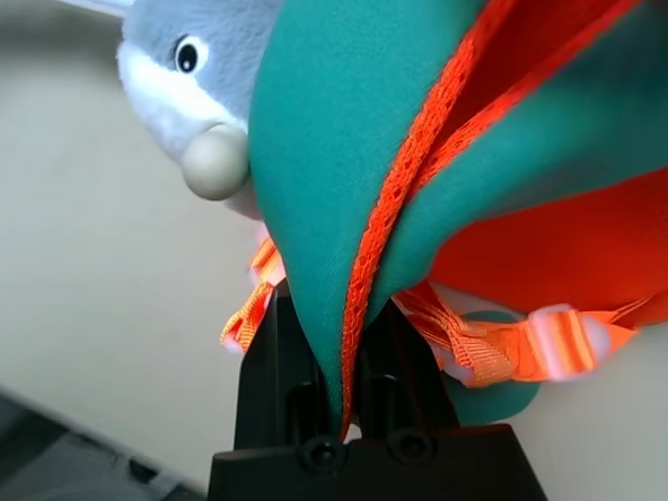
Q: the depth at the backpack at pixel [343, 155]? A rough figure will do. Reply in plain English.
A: The backpack at pixel [343, 155] sits about 3 inches away.
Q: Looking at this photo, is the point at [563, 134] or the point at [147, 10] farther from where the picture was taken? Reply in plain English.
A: The point at [147, 10] is the more distant one.
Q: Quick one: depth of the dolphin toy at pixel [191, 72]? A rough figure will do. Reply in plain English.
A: Depth: 4 inches.
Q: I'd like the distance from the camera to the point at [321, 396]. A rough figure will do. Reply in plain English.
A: Around 3 inches.
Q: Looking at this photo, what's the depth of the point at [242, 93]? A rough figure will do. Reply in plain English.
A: About 4 inches from the camera.
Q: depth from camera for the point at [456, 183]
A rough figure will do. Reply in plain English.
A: 3 inches.
